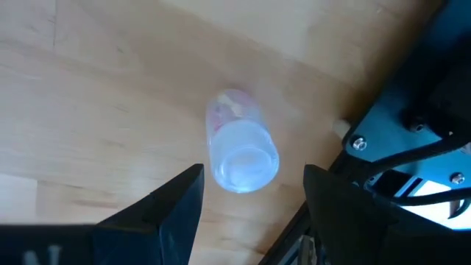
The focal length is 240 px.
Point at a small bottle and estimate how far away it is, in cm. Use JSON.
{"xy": [239, 142], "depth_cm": 10.7}
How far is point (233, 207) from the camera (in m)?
0.21
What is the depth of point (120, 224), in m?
0.05
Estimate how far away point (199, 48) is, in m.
0.14
